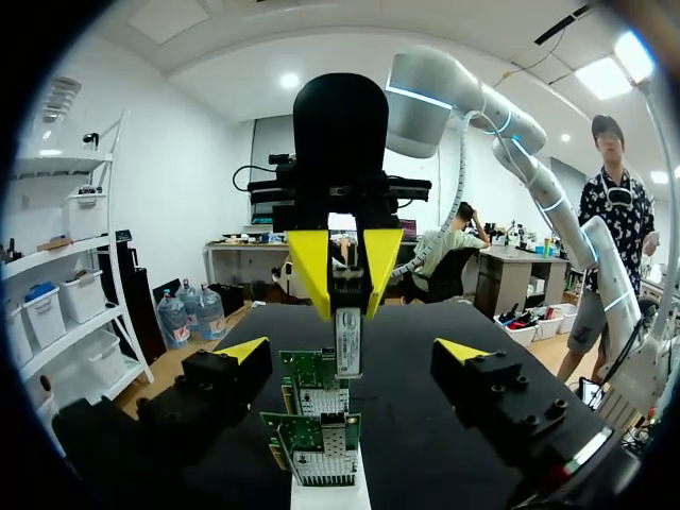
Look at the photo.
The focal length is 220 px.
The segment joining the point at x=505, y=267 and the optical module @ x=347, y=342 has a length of 194.6 cm.
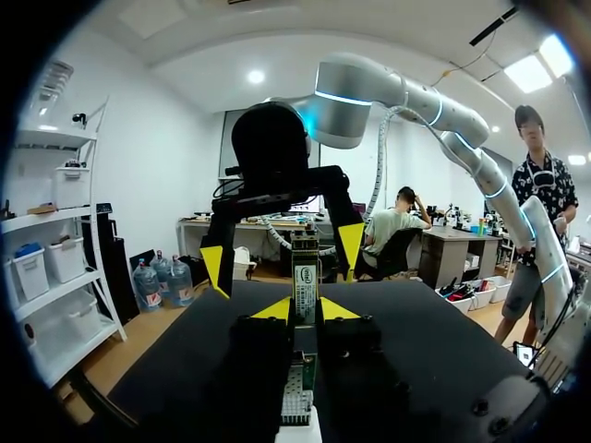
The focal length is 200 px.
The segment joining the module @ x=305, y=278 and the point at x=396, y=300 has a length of 46.1 cm.
